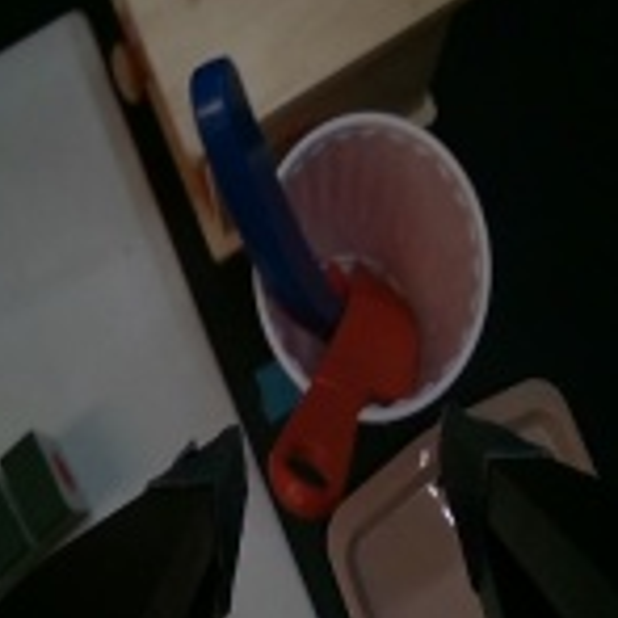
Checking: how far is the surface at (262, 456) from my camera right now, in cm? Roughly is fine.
36 cm.

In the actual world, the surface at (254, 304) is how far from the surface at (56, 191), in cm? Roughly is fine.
Roughly 12 cm.

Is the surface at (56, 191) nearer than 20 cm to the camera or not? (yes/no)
no

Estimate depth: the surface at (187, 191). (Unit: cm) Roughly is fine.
Close to 38 cm.

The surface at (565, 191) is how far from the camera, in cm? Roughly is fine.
40 cm.

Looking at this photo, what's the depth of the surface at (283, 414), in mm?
About 368 mm.

